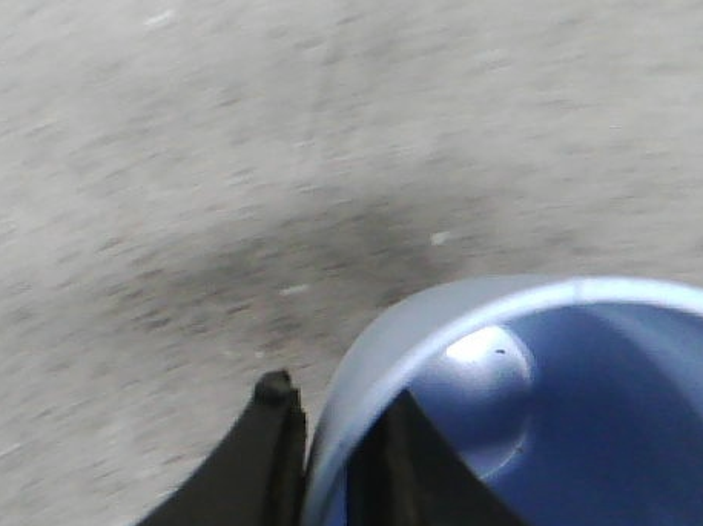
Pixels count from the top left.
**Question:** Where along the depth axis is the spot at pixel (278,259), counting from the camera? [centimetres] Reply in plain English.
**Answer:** From the viewpoint of this photo, the spot at pixel (278,259) is 24.6 centimetres away.

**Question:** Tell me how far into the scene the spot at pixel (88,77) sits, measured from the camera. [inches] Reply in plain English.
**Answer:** The range from the camera to the spot at pixel (88,77) is 9.8 inches.

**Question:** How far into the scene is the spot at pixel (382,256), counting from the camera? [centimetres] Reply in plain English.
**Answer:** The spot at pixel (382,256) appears at a camera distance of 24.8 centimetres.

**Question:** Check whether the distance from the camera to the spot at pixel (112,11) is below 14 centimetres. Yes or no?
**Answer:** no

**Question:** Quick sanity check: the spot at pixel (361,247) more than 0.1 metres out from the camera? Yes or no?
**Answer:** yes

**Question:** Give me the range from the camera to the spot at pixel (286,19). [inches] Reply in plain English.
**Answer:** The camera sees the spot at pixel (286,19) at a depth of 10.1 inches.

